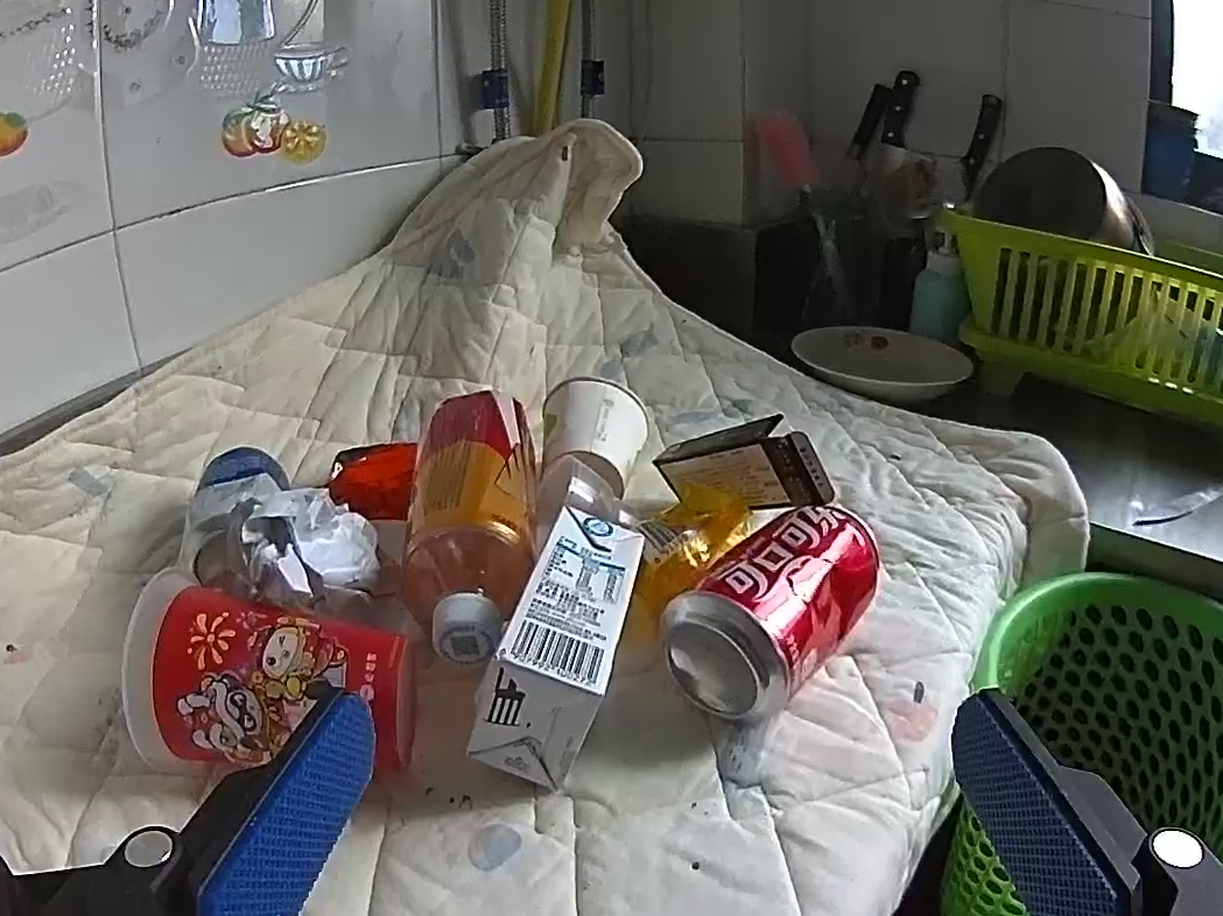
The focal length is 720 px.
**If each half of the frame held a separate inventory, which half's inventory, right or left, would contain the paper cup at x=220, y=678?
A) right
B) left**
B

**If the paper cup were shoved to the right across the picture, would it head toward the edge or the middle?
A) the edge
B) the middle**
B

